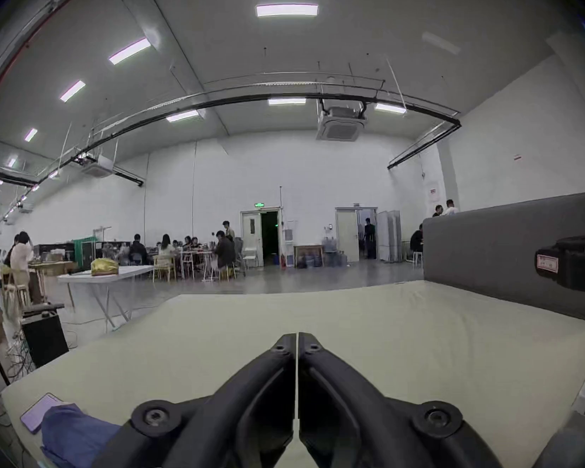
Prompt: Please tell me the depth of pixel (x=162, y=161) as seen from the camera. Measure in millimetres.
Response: approximately 7258 millimetres

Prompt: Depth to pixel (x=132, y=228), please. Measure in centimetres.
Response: approximately 704.3 centimetres

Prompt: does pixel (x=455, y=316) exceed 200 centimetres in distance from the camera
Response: nope

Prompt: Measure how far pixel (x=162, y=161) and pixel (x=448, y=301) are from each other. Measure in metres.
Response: approximately 9.816 metres

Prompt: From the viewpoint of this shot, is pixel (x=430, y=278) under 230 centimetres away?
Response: yep

